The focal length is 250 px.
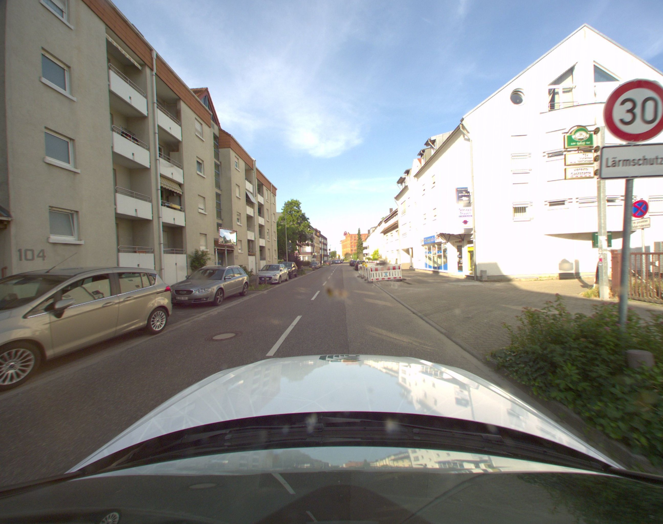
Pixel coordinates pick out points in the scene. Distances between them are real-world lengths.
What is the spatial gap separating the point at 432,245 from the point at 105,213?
21.5 metres

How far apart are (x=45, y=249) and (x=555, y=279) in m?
22.3

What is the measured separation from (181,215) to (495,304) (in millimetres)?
17532

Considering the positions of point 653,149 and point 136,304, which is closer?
point 653,149

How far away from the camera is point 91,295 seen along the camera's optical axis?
560 centimetres

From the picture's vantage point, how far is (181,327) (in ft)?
21.2

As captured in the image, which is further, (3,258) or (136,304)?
(3,258)

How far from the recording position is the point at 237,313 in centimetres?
790

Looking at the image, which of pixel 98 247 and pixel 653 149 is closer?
pixel 653 149

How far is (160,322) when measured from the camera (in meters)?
5.92

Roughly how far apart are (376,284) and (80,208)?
14.2 metres

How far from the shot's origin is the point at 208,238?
62.9 ft

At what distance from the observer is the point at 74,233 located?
969 cm

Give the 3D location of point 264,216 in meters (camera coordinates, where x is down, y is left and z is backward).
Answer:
(-5.84, 9.67, -33.42)

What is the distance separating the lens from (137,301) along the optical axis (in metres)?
5.27

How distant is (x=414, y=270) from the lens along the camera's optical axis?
25.9 metres

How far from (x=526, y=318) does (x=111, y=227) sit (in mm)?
14957

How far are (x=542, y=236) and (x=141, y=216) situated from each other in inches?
858

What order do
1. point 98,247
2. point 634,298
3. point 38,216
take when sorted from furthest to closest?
point 98,247
point 38,216
point 634,298

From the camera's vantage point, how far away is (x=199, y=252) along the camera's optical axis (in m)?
17.9

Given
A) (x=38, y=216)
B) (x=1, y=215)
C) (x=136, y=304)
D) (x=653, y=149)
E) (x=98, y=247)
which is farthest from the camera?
(x=98, y=247)

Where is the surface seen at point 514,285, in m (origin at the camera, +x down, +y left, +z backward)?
(1.16, -8.36, -11.63)

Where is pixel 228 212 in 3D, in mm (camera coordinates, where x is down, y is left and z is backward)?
(-4518, 10247, -23522)
